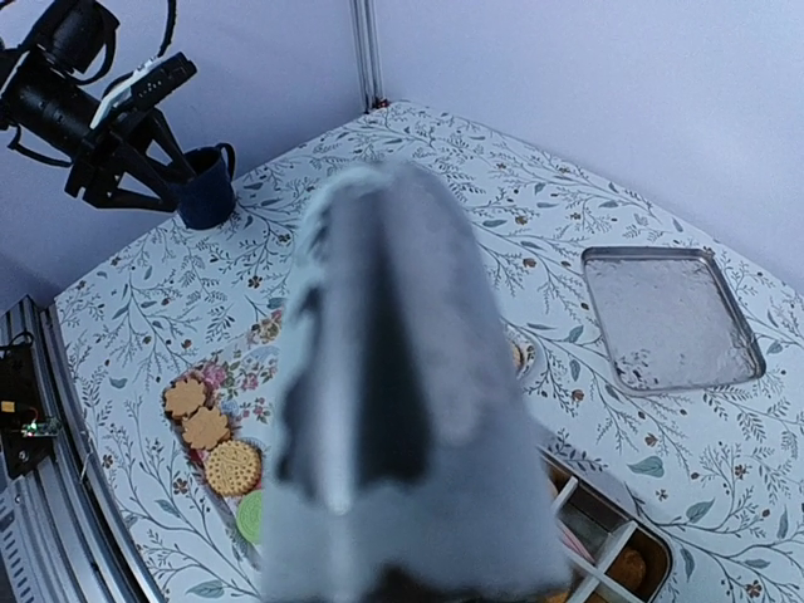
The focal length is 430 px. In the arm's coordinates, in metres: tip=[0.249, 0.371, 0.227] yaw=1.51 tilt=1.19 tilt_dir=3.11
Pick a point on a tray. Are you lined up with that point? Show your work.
Tray: at (676, 332)
Going straight down, the gripper lands at: (432, 584)
Gap right in the picture: about 0.259 m
Gap up in the picture: about 0.199 m
Picture right, in the arm's axes = (cos(yaw), sin(yaw)) = (cos(1.51), sin(1.51)) = (0.061, 0.998)
Picture up, in the arm's axes = (-sin(yaw), cos(yaw)) = (-0.998, 0.061)
Move = gap right * picture right + gap up * picture up = 0.259 * (0.061, 0.998) + 0.199 * (-0.998, 0.061) = (-0.183, 0.271) m
Goal = tip + move = (0.249, 0.371) + (-0.183, 0.271) = (0.066, 0.642) m
Distance to move = sqrt((-0.183)^2 + 0.271^2) = 0.327 m
Lined up (within 0.02 m)? 0.327 >= 0.02, so no
